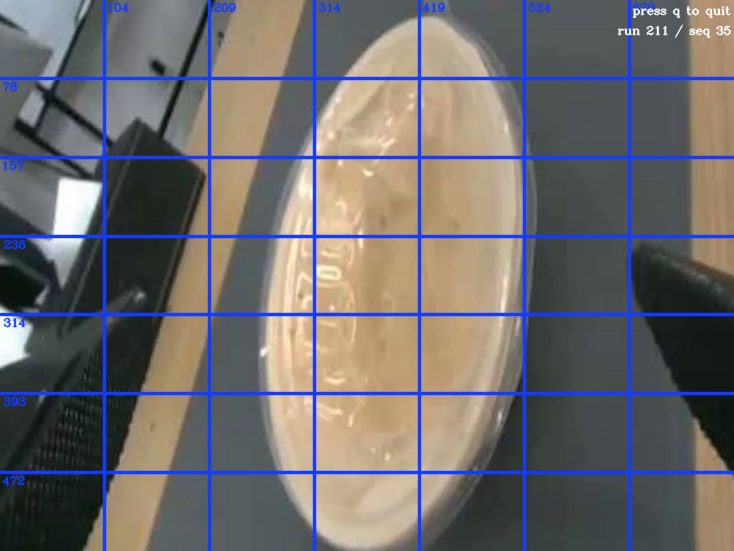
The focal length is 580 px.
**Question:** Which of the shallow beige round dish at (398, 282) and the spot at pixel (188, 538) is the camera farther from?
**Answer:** spot at pixel (188, 538)

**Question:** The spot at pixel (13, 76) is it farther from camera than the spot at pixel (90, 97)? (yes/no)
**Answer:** No.

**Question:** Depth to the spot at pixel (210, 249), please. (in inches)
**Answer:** 22.5

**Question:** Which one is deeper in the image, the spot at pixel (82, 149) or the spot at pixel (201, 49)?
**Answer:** spot at pixel (201, 49)

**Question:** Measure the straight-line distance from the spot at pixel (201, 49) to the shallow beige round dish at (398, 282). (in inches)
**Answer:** 122.3

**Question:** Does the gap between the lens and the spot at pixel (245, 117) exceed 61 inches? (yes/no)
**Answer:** No.

